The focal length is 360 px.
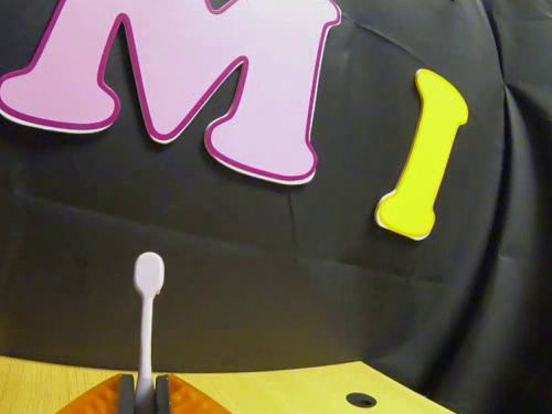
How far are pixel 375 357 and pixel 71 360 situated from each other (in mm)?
551

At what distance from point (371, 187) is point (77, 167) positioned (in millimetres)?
368

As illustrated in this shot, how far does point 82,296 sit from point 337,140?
1.171 ft

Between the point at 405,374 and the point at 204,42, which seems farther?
the point at 405,374

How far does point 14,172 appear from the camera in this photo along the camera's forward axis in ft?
0.808

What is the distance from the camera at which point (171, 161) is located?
0.325m

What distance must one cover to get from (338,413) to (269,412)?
10.7 centimetres

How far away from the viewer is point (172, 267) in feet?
1.173

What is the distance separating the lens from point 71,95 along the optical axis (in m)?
0.256

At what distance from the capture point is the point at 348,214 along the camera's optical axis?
0.463m

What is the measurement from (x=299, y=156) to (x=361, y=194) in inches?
4.75

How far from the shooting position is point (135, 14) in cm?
27.2

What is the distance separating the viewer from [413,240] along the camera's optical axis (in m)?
0.568

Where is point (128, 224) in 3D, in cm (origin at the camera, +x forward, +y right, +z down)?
(31.7, -14.0, 1.9)

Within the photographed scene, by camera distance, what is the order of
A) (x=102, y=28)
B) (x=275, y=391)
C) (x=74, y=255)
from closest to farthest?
1. (x=102, y=28)
2. (x=74, y=255)
3. (x=275, y=391)

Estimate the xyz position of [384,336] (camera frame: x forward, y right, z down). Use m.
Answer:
(0.613, 0.224, 0.262)

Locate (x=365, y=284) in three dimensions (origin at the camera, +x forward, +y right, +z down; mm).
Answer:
(528, 146, 129)

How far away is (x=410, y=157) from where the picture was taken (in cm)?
51.5

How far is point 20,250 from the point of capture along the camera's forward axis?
0.265 metres

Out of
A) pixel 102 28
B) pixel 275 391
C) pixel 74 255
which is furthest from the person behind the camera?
pixel 275 391

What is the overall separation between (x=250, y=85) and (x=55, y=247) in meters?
0.272

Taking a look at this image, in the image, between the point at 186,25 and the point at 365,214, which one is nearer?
the point at 186,25

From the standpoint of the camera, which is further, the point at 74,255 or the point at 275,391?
the point at 275,391
